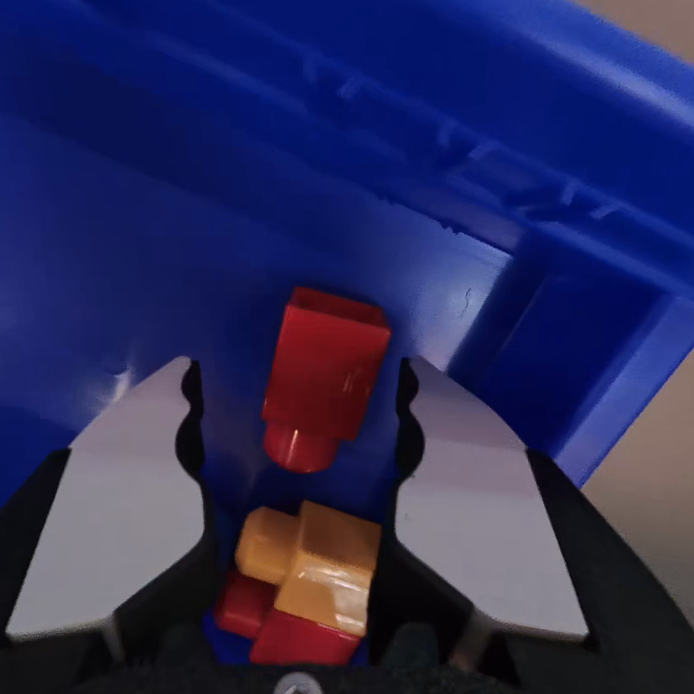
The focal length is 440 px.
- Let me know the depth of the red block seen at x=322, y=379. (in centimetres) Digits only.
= 13.2
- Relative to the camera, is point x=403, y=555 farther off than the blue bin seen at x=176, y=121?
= nope
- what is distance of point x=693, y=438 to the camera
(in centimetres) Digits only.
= 18.4
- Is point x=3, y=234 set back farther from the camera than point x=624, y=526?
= nope
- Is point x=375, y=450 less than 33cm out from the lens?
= yep
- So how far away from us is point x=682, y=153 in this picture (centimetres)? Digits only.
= 6.1
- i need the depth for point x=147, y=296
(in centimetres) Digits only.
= 15.6
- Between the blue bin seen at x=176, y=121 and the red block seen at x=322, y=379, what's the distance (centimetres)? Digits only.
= 9.2
